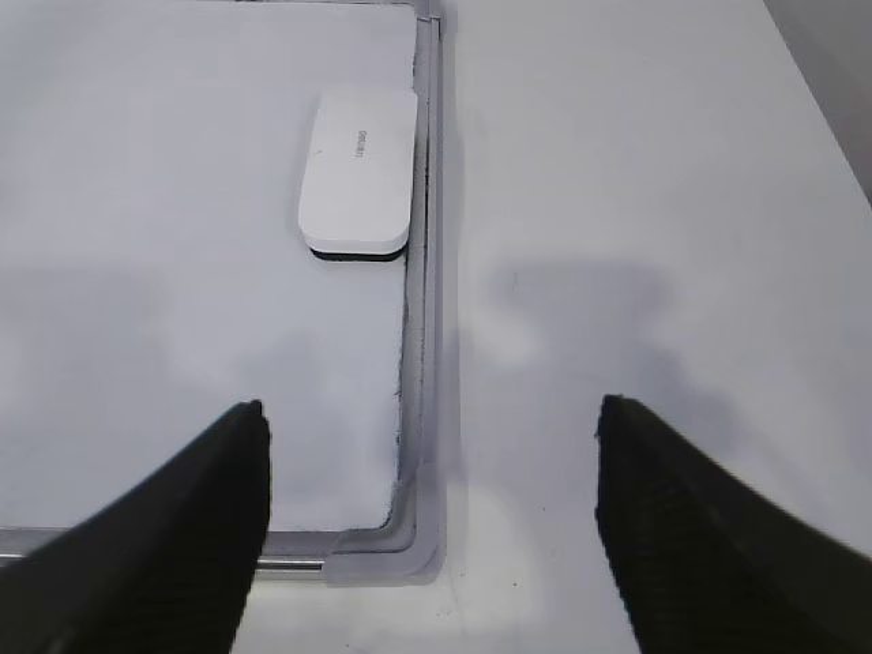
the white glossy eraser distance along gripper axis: 262 mm
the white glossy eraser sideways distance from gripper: 37 mm to the left
